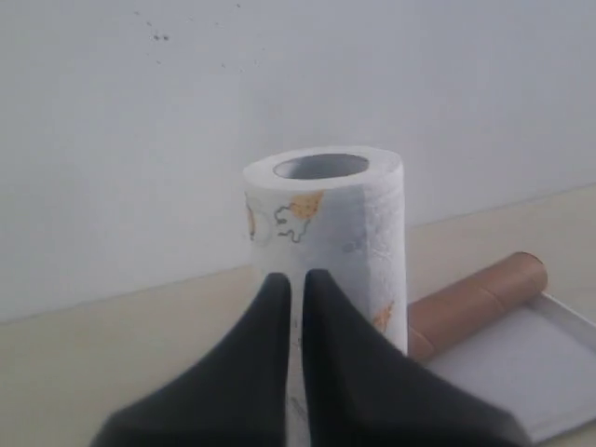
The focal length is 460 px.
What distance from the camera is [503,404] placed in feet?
1.250

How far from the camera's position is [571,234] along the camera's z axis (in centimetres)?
65.7

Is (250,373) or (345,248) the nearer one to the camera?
(250,373)

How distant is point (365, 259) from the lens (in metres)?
0.208

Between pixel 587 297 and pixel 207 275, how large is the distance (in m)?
0.464

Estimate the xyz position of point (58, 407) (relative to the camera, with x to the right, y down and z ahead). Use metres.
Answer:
(-0.218, 0.187, 0.424)

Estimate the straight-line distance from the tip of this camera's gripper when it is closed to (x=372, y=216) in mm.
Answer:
95

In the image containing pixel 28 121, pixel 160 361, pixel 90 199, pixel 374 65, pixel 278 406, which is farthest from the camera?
pixel 374 65

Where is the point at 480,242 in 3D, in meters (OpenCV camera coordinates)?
(0.263, 0.057, 0.658)

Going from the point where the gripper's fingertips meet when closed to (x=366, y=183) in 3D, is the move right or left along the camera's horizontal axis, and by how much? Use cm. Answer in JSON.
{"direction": "right", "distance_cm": 2.9}

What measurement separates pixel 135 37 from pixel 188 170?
6.54 inches

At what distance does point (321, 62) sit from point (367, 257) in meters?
0.442

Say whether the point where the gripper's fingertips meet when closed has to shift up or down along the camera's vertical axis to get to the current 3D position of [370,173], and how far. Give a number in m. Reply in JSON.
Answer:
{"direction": "up", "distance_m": 0.045}

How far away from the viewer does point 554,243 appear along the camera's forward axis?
63.4 centimetres

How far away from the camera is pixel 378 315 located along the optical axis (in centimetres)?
22.0

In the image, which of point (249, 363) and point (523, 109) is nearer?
point (249, 363)

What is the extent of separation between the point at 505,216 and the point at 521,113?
16.4cm

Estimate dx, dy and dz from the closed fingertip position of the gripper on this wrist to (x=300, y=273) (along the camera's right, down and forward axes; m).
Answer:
(0.000, 0.000, 0.090)

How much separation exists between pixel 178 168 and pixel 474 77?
442mm

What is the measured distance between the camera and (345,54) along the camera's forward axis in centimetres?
60.4

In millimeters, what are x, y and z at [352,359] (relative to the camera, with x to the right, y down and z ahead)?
(9, 25, 74)

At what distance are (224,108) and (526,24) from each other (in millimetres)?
457

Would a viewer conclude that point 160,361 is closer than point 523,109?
Yes

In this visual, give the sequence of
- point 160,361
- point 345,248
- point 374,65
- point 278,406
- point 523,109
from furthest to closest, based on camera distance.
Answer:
point 523,109 → point 374,65 → point 160,361 → point 345,248 → point 278,406

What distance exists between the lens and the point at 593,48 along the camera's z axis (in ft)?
2.379

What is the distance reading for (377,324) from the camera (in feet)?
0.724

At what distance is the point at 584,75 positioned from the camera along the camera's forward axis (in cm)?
73.8
